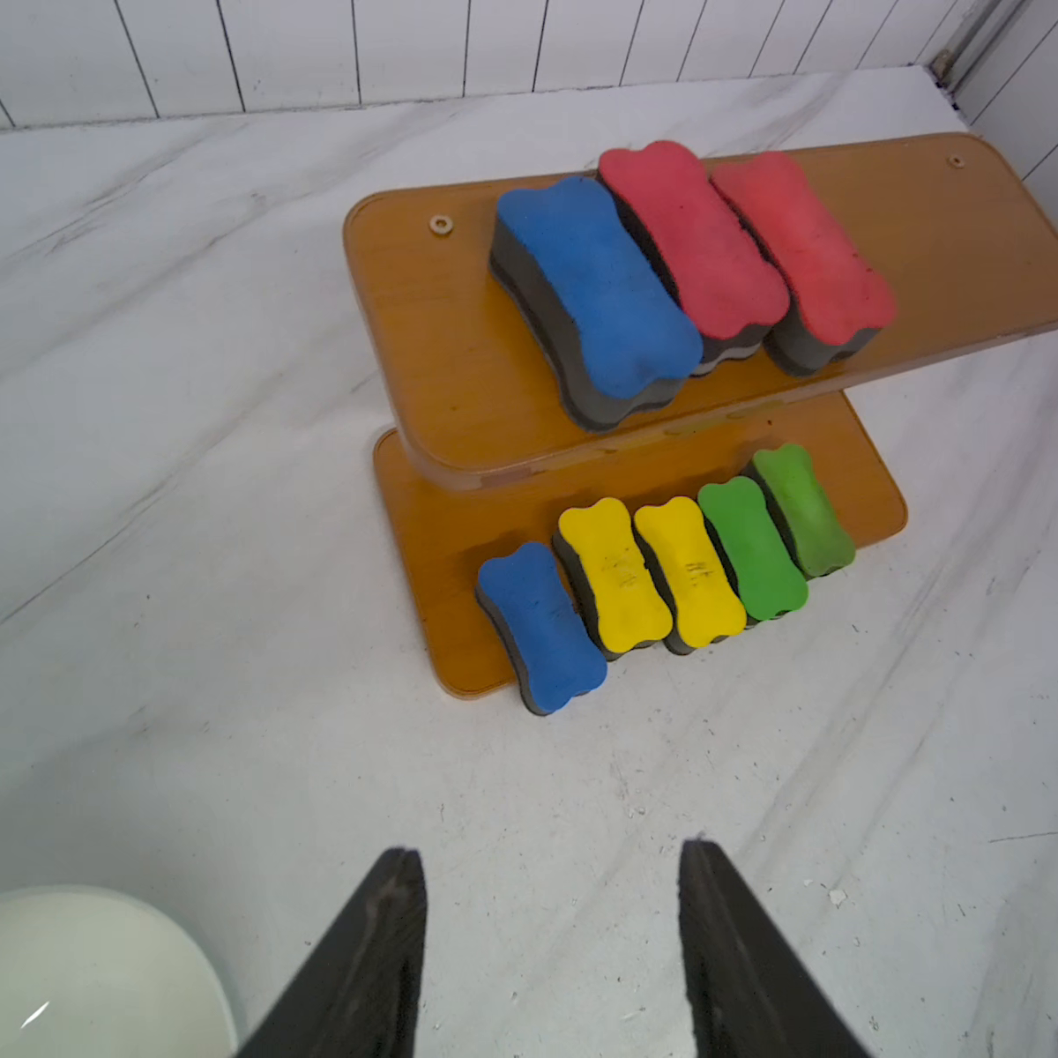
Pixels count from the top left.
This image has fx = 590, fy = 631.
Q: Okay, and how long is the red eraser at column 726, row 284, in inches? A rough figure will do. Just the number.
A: 3
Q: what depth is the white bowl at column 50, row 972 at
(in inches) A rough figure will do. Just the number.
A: 8
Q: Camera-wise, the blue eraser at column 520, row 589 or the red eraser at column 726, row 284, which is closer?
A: red eraser
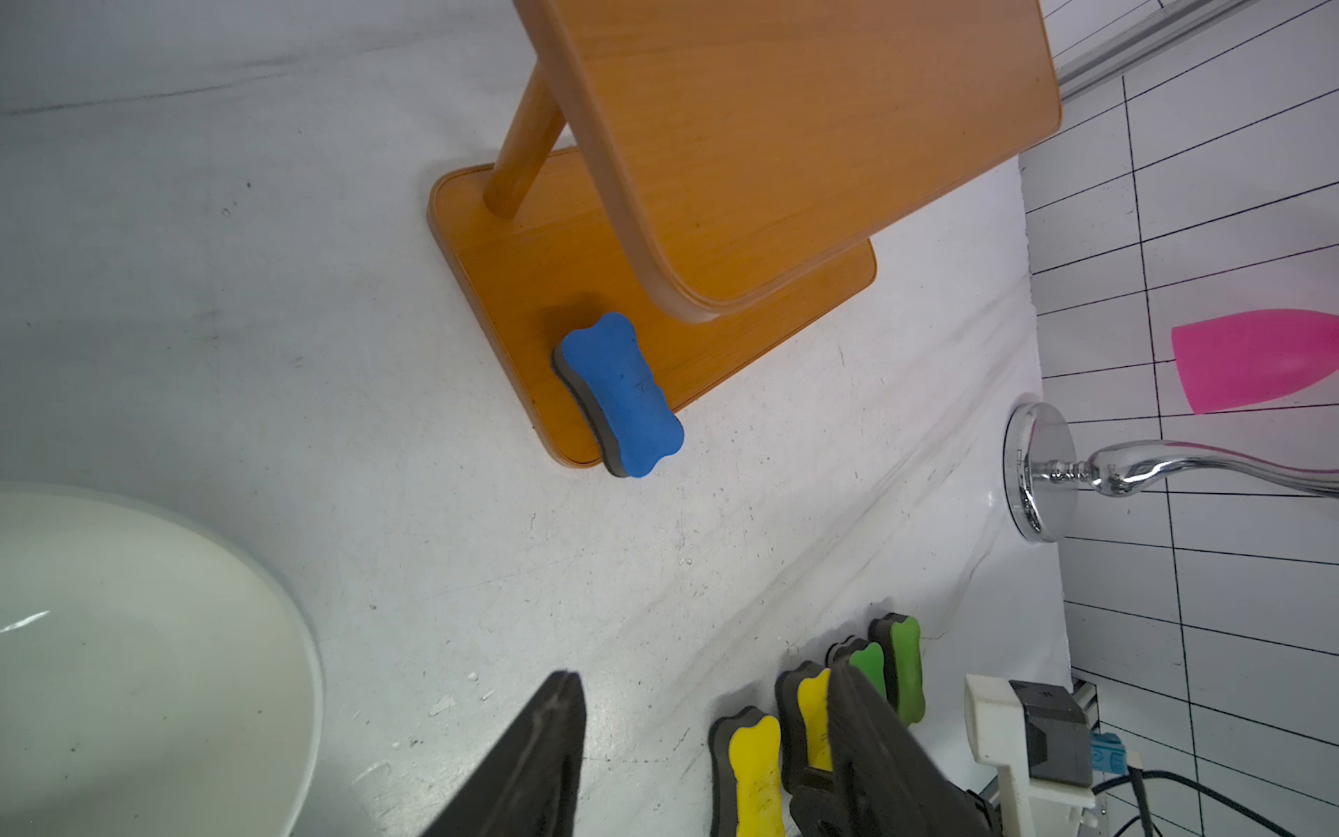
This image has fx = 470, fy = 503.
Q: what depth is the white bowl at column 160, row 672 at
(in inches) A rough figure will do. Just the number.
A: 6
